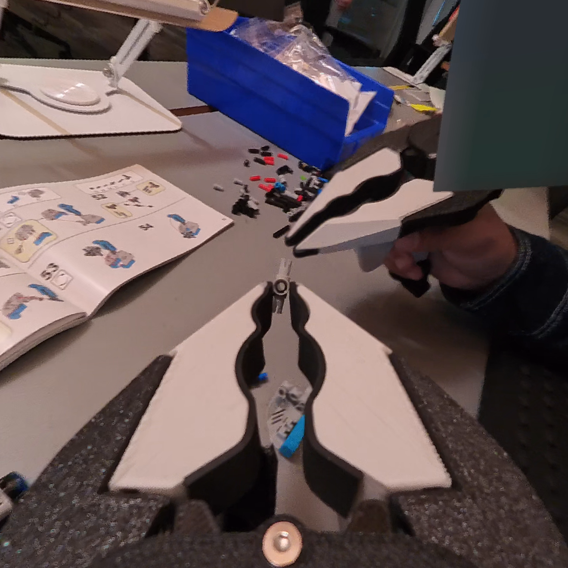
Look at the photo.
Q: How far is point column 528, row 431 from me, looking through this camera?
A: Approximately 26.2 centimetres.
Q: Point column 85, row 206 nearer to the lens than the booklet at pixel column 52, row 263?
A: no
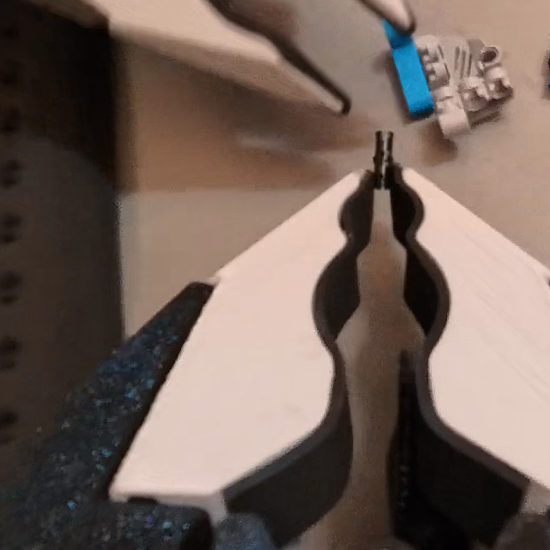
Q: How far is point column 213, row 459 from me, looking through this camera?
A: Approximately 7.2 centimetres.
Q: Point column 135, row 264 nearer to the lens than point column 125, row 379?
A: no
